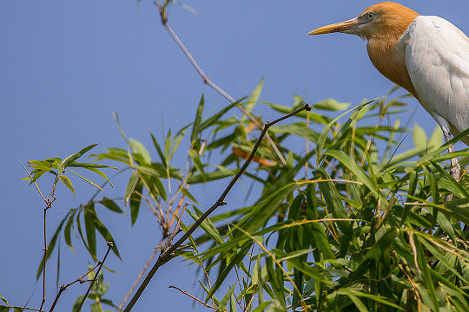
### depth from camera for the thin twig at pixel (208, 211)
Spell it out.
one hundred thirty-eight centimetres

